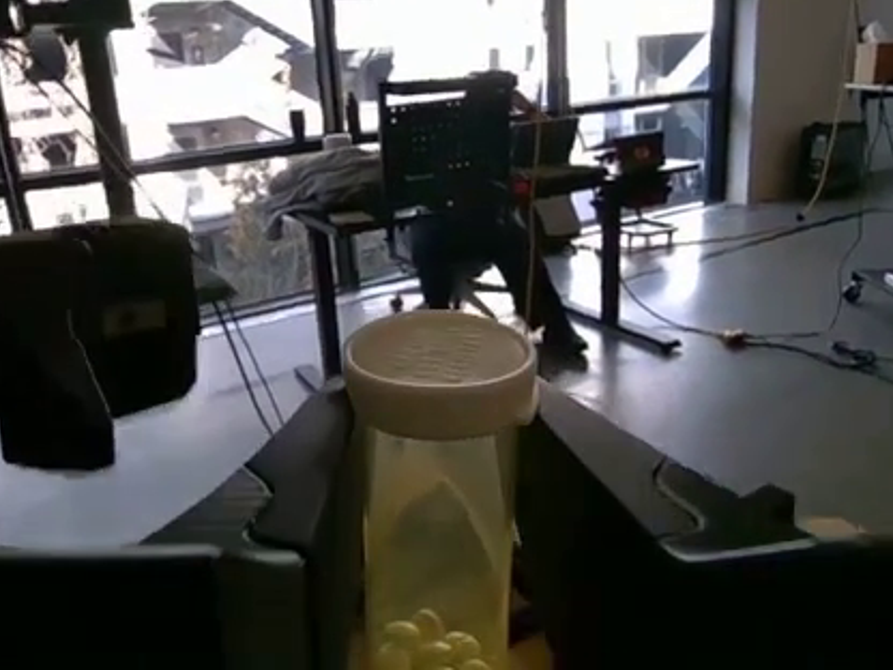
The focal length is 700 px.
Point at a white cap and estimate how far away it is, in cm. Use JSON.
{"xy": [438, 370], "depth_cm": 8.5}
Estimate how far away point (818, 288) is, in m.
3.266
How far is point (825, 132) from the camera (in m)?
4.698
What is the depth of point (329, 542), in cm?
6.7
